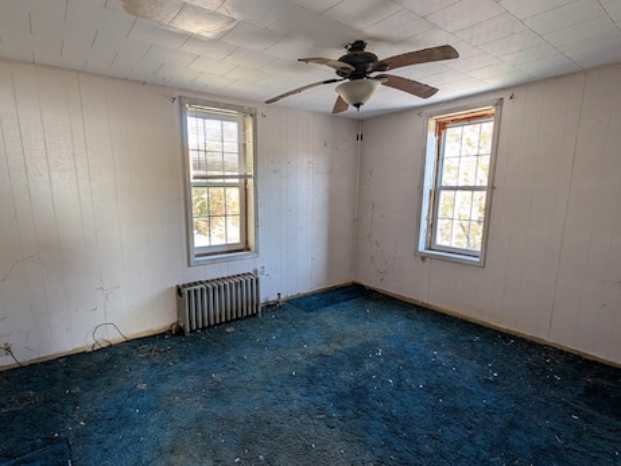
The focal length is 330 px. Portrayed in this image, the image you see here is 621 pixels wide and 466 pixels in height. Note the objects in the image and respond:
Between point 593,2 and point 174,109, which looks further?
point 174,109

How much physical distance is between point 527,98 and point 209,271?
340 cm

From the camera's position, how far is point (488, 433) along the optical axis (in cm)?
195

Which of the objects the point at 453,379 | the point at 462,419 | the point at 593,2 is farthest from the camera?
the point at 453,379

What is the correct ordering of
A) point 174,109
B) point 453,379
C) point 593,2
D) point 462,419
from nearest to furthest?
point 593,2 → point 462,419 → point 453,379 → point 174,109

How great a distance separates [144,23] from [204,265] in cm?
218

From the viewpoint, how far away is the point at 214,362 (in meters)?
2.68

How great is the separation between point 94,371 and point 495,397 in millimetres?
2948

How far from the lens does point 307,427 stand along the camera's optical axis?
197 cm

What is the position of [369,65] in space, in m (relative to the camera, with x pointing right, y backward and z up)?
(0.35, -2.05, 0.99)

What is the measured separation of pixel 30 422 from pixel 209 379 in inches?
42.4

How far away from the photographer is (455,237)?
380 centimetres

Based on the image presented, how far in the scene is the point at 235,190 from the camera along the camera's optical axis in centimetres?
366

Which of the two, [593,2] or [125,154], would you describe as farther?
[125,154]

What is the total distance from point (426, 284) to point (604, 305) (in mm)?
1573

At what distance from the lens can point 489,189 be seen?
11.1 feet

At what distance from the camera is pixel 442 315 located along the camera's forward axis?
3731mm

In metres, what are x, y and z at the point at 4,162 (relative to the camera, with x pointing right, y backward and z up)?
(-2.24, -2.38, 0.51)

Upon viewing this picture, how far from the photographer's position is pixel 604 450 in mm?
1843

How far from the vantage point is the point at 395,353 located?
2891 mm

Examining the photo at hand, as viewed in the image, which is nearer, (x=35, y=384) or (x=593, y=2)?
(x=593, y=2)

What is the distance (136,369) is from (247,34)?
2513 mm

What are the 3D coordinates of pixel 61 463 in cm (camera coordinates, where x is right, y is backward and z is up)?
(-129, -163, -120)
